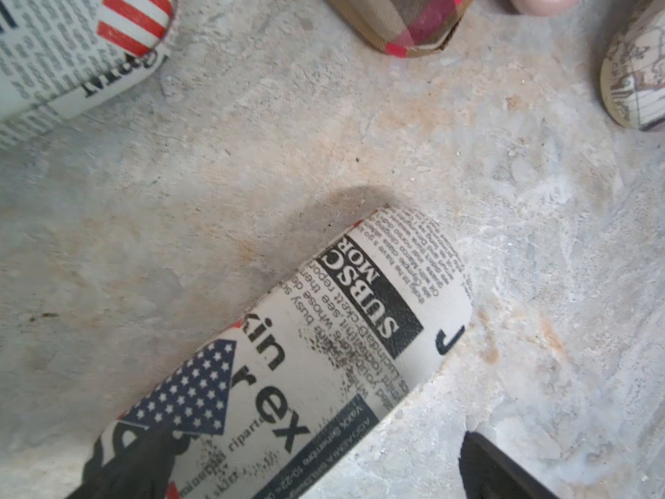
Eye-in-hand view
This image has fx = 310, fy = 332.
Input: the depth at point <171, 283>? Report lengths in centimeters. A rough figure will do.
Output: Roughly 12 centimeters.
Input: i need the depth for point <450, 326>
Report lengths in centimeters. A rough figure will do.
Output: Roughly 11 centimeters.
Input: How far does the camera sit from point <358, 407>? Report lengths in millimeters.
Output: Roughly 97 millimeters.
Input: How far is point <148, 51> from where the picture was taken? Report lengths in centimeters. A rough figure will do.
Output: Roughly 10 centimeters.
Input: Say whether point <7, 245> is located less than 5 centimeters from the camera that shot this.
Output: No.
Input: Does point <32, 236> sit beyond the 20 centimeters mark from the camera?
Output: No.
